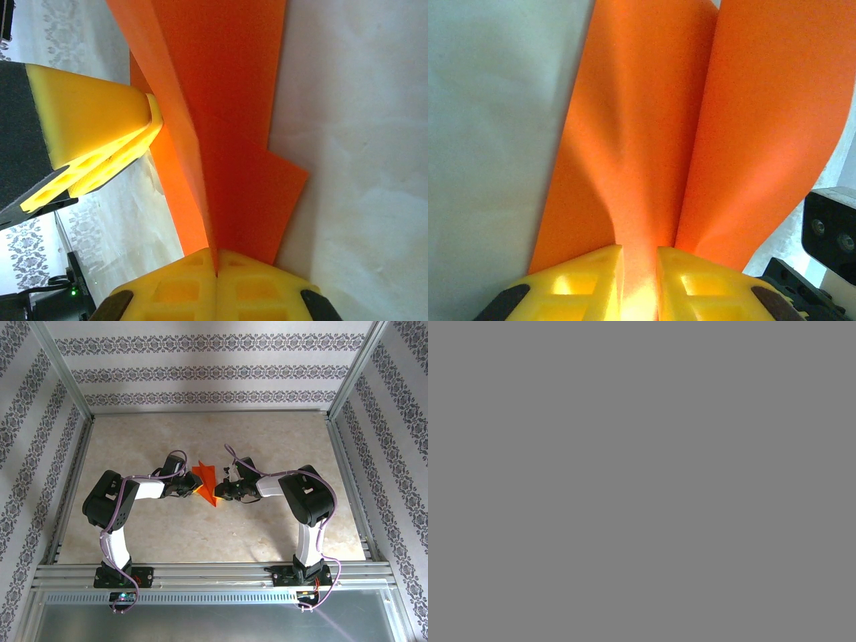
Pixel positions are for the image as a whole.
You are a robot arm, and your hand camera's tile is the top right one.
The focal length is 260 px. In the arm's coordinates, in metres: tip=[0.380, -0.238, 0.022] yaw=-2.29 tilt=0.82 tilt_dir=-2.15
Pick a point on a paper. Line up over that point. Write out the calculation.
Paper: pixel (648, 133)
Where the gripper would land: (633, 254)
Gap right in the picture ≈ 0.006 m
Gap up in the picture ≈ 0.044 m
Picture right, in the arm's axes = (cos(yaw), sin(yaw)) = (cos(-2.29), sin(-2.29)) = (-0.659, -0.752)
Picture up, in the arm's axes = (-sin(yaw), cos(yaw)) = (0.752, -0.659)
Move = gap right × picture right + gap up × picture up = 0.006 × (-0.659, -0.752) + 0.044 × (0.752, -0.659) = (0.029, -0.034) m
Goal = tip + move = (0.380, -0.238) + (0.029, -0.034) = (0.409, -0.272) m
Distance to move = √(0.029² + (-0.034)²) = 0.045 m
Lined up to begin with (within 0.02 m)? 0.045 ≥ 0.02, so no
